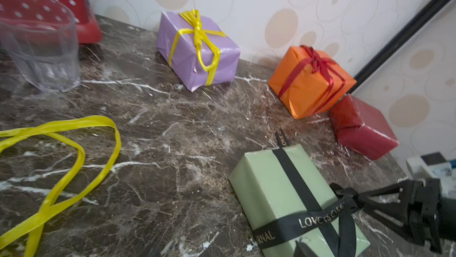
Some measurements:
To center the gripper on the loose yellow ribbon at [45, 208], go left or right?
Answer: left
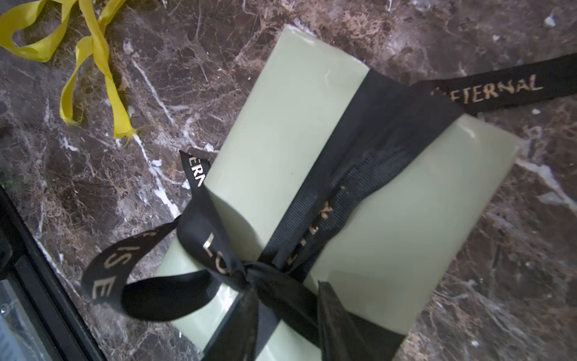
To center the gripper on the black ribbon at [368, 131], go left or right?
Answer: right
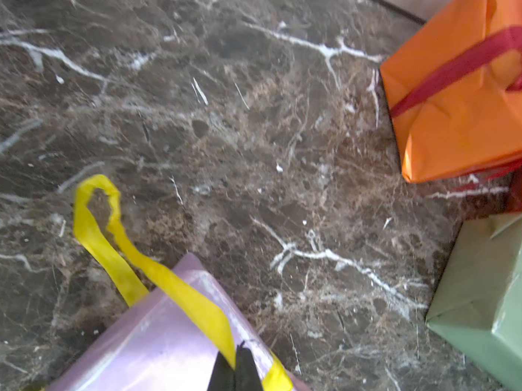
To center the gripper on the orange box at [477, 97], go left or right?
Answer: right
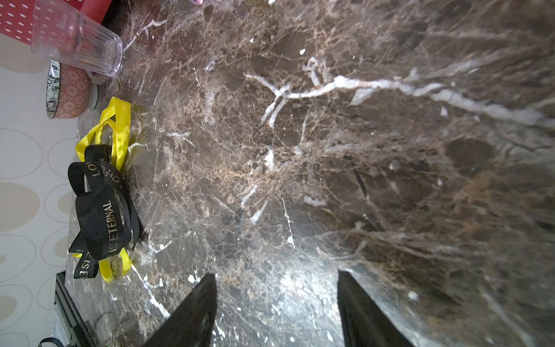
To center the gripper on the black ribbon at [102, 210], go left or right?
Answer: left
